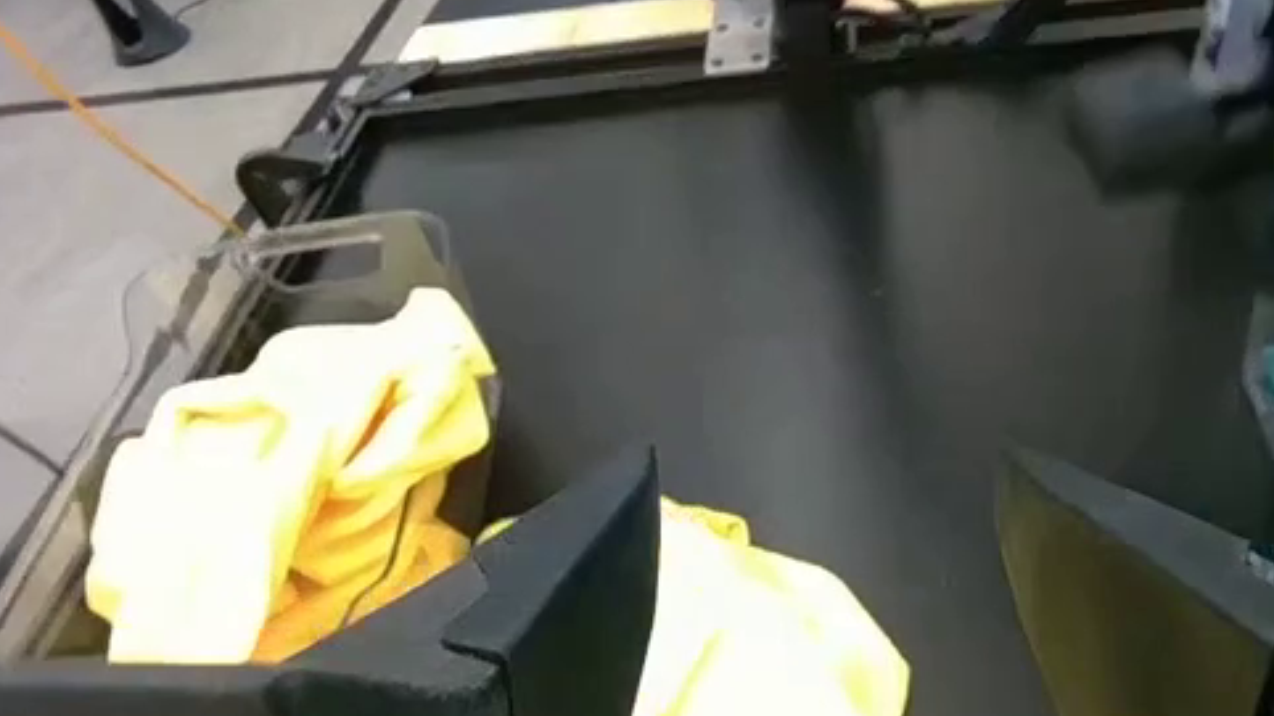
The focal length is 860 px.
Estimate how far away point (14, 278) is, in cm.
208.4
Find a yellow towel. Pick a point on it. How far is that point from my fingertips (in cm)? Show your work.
Where the fingertips would meet: pixel (831, 501), depth ~ 11.0 cm
Yellow towel: pixel (273, 529), depth ~ 31.8 cm
Ahead = object depth - fingertip depth = 31.8 - 11.0 = 20.8 cm
Right of the fingertips ~ -18.9 cm
Down from the fingertips ~ 4.7 cm
Total distance = sqrt(ahead**2 + right**2 + down**2) = sqrt(20.8**2 + (-18.9)**2 + 4.7**2) = 28.5 cm
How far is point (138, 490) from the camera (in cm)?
34.8
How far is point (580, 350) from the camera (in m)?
0.500
